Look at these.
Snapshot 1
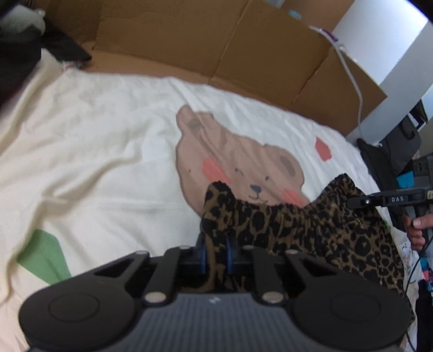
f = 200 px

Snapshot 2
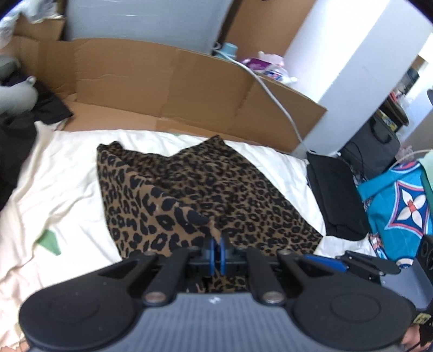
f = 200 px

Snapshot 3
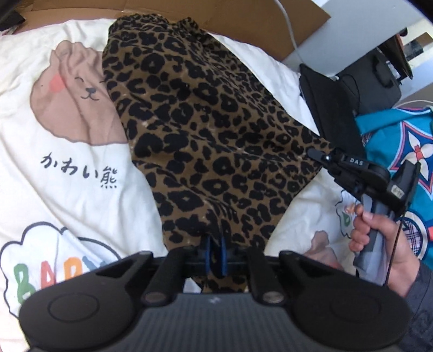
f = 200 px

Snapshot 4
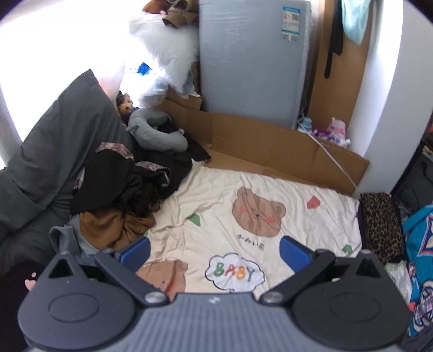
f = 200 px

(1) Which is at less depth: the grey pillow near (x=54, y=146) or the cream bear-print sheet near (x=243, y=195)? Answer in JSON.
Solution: {"value": "grey pillow"}
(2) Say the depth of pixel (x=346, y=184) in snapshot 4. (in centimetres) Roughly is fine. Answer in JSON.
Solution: {"value_cm": 73}
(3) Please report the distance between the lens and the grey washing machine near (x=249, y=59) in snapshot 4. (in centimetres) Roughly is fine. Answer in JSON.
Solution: {"value_cm": 66}
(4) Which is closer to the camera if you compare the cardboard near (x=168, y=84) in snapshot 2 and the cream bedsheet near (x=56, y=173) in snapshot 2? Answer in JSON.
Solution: {"value": "cream bedsheet"}
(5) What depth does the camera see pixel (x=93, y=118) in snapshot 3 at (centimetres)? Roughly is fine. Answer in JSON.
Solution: {"value_cm": 19}
